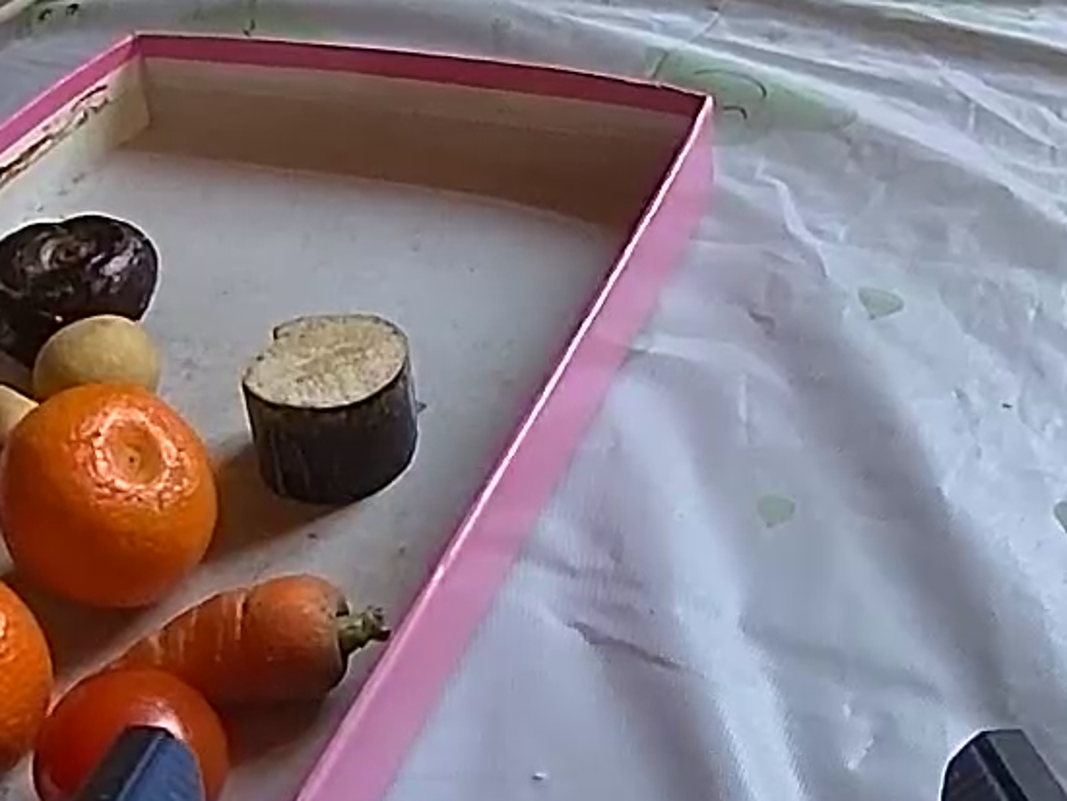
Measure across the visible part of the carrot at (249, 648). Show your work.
Real size ~ 1.9 cm
Edge pixels: (245, 589), (253, 705)
Size in pixels = sqrt((253 - 245)**2 + (705 - 589)**2) = 116 px
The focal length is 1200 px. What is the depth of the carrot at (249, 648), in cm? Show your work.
Depth = focal length * real size / size in pixels = 1200 * 1.9 / 116 = 19.7 cm
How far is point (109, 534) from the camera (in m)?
0.189
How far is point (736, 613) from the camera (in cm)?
20.7
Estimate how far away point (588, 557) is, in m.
0.218
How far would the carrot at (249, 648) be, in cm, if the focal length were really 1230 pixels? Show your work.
Depth = focal length * real size / size in pixels = 1230 * 1.9 / 116 = 20.1 cm
